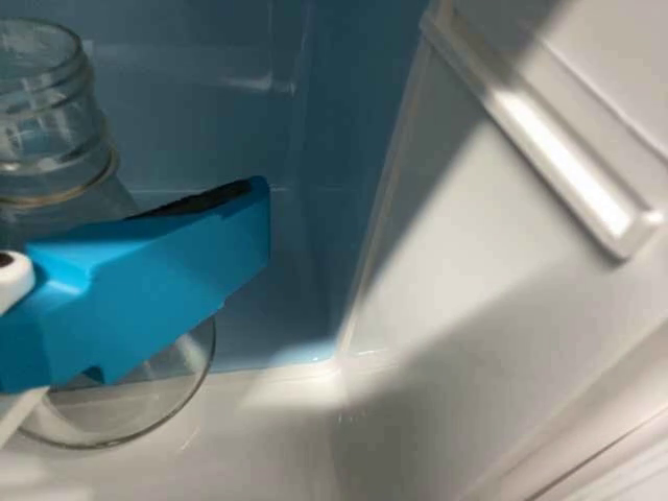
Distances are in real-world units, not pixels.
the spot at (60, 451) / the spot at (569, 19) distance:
21.6 centimetres
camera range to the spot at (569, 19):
7.5 centimetres
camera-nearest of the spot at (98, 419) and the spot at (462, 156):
the spot at (462, 156)
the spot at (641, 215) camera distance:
6.4 centimetres
